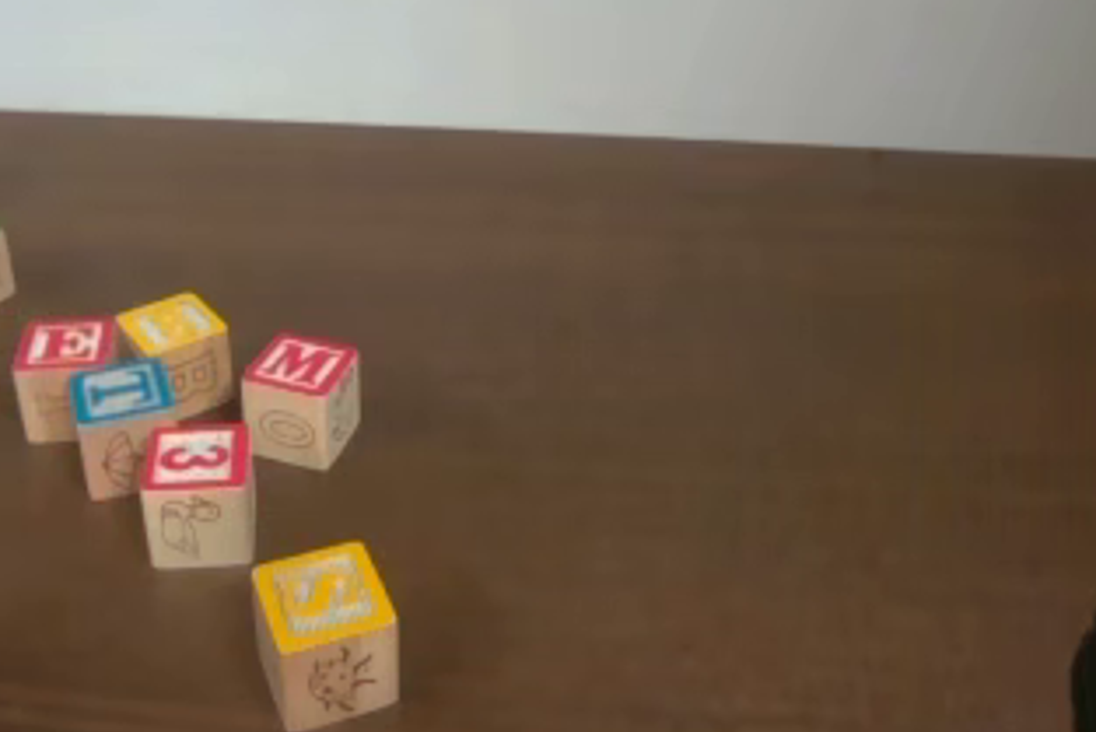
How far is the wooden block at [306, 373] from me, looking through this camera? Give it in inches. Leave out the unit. 14.7
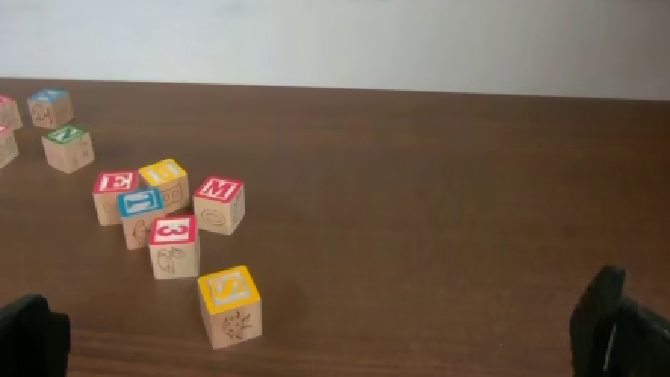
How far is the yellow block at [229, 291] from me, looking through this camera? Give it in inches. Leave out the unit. 11.3
